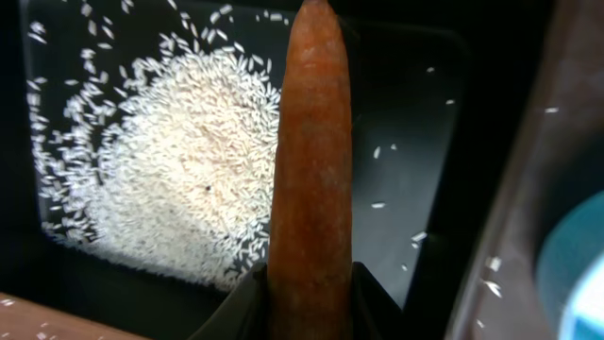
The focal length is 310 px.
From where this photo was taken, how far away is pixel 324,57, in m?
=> 0.096 metres
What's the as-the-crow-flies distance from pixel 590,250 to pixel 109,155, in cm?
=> 24.2 centimetres
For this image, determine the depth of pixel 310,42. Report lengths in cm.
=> 9.8 centimetres
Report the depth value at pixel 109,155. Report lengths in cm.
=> 18.8 centimetres
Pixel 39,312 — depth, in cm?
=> 17.7 centimetres
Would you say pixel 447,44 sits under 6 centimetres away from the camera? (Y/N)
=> N
